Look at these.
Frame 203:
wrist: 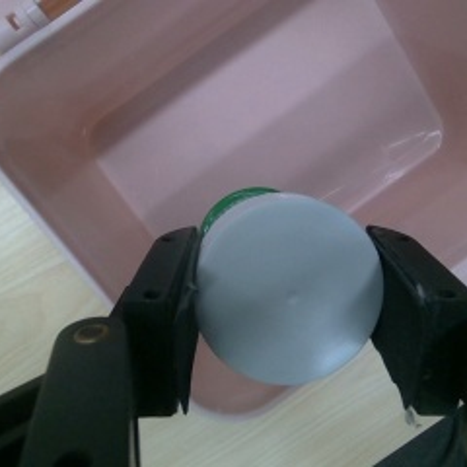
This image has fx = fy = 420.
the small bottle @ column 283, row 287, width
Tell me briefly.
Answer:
Looks like 4.0 cm.
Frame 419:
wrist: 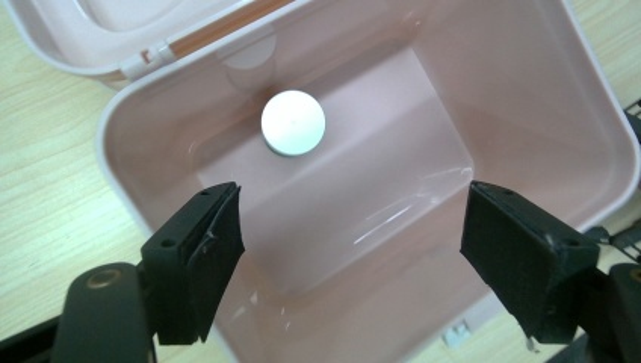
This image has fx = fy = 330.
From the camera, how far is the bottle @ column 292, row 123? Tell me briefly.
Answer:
Maybe 20.4 cm.
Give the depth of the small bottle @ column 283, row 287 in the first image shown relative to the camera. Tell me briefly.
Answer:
Maybe 8.7 cm.
